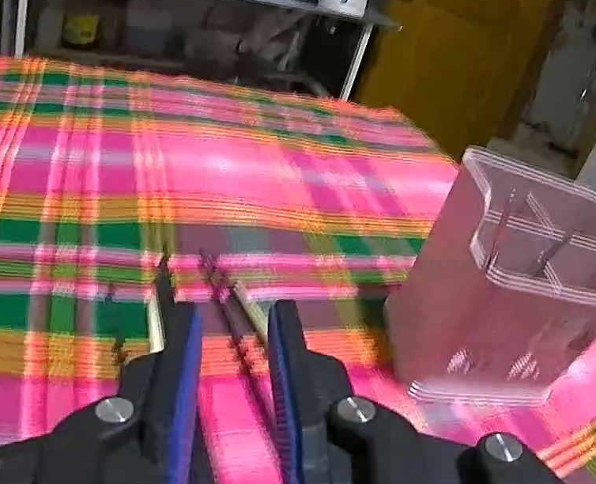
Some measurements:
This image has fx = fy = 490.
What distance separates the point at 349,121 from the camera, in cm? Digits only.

67.2

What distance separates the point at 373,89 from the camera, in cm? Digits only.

164.0

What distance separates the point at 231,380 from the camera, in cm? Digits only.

28.4

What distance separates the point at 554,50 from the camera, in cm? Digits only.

307.9

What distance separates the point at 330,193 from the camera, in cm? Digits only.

48.6

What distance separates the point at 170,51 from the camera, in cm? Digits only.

148.8

